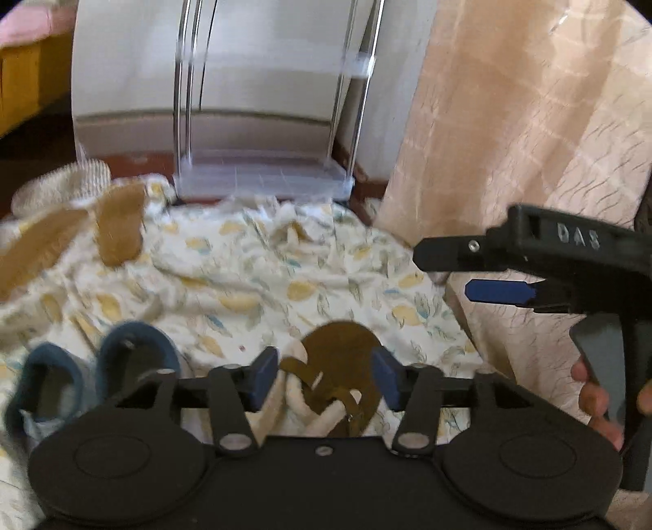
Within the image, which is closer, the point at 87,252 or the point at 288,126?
the point at 87,252

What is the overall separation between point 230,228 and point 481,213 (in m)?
0.411

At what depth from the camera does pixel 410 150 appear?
15.47 inches

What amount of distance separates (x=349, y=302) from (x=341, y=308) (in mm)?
18

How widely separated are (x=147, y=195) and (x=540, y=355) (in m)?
0.624

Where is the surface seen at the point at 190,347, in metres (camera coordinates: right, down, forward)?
(-0.145, 0.076, 0.300)

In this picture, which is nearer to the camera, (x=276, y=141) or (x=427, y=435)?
(x=427, y=435)

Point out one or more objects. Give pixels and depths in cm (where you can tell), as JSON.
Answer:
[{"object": "white cabinet", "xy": [264, 61]}, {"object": "brown sandal", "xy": [338, 366], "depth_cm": 29.9}, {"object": "pale mesh shoe", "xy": [60, 188]}, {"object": "clear tiered rack", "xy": [264, 179]}, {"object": "peach curtain", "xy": [509, 122], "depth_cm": 34.4}, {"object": "patterned cloth", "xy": [252, 269], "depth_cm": 41.5}]

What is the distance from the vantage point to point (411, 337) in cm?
37.2

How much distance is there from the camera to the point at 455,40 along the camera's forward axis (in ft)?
0.873

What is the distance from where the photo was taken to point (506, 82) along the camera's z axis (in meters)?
0.302

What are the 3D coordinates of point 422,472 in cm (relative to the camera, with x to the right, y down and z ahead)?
(1.9, 3.8, 4.9)

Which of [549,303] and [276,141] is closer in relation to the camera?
[549,303]

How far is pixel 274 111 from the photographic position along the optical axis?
0.659 meters

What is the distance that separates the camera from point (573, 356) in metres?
0.236

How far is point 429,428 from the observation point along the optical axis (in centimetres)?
6.2

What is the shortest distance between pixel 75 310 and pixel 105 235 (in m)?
0.154

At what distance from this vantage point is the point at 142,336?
0.697ft
